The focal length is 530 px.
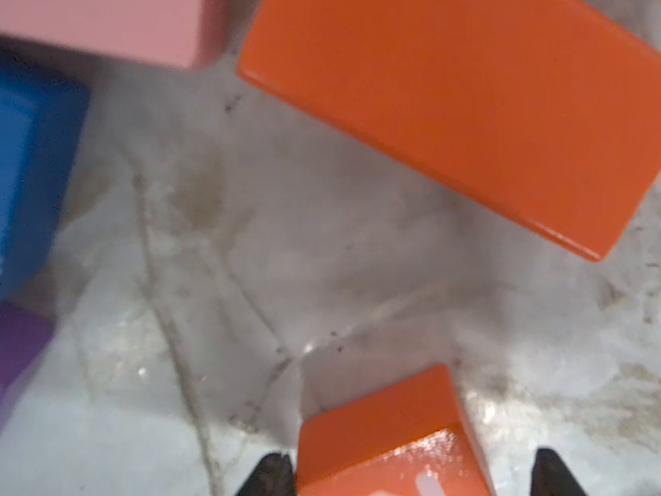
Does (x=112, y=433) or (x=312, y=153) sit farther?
(x=112, y=433)

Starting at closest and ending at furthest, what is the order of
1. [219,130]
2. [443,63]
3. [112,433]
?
[443,63] → [219,130] → [112,433]

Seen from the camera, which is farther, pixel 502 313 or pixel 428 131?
pixel 502 313

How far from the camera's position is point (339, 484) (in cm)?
9.4

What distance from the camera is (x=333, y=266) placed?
0.095m

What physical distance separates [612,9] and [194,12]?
6.3 cm

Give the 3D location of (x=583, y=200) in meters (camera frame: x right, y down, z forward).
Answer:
(0.037, -0.006, 0.072)

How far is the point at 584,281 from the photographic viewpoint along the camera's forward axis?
0.095 metres

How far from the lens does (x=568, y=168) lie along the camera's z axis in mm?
71

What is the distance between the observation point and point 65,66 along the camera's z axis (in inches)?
3.25

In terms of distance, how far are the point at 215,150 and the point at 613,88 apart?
61 mm

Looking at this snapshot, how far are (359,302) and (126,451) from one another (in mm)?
52

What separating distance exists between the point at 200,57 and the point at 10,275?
0.041 m

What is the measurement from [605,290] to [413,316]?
37 mm

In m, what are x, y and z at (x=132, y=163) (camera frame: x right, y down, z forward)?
(-0.031, -0.013, 0.089)

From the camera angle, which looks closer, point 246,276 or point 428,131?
point 428,131

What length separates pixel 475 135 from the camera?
6.9 centimetres

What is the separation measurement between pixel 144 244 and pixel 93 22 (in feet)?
0.124

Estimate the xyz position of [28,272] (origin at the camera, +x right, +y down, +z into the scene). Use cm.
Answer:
(-4.5, 0.2, 8.9)

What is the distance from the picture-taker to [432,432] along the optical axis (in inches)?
3.55

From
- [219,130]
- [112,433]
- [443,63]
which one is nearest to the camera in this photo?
[443,63]

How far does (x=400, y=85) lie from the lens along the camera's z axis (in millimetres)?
67

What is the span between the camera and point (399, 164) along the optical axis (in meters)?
0.087
